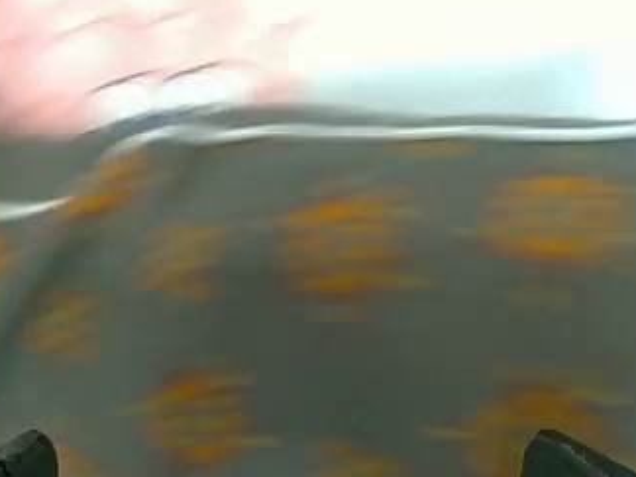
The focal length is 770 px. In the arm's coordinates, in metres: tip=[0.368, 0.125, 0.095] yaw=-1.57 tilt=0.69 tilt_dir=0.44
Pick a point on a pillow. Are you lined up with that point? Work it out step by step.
Pillow: pixel (309, 342)
Spot straight below the gripper: (368, 364)
Offset right in the picture ≈ -0.017 m
Offset up in the picture ≈ 0.005 m
Picture right, in the arm's axes = (cos(yaw), sin(yaw)) = (cos(-1.57), sin(-1.57)) = (0.001, -1.000)
Picture up, in the arm's axes = (-sin(yaw), cos(yaw)) = (1.000, 0.001)
Move = offset right * picture right + offset up * picture up = -0.017 * (0.001, -1.000) + 0.005 * (1.000, 0.001) = (0.005, 0.017) m
Target = tip + move = (0.368, 0.125) + (0.005, 0.017) = (0.373, 0.142) m
Length of the move = sqrt(0.005^2 + 0.017^2) = 0.018 m
Lined up (within 0.02 m)? 0.018 < 0.02, so yes
